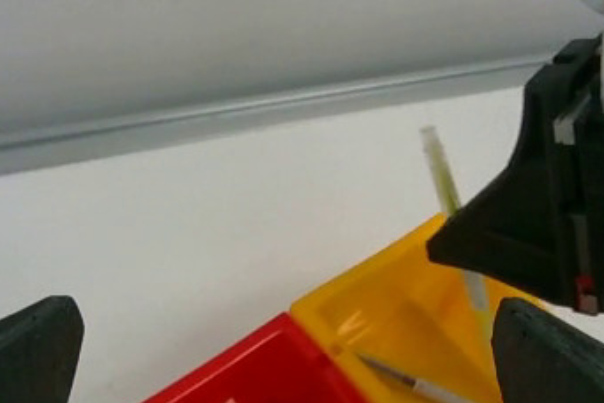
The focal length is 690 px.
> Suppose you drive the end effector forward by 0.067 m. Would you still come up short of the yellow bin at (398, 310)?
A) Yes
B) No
A) Yes
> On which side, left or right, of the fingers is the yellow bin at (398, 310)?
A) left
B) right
B) right
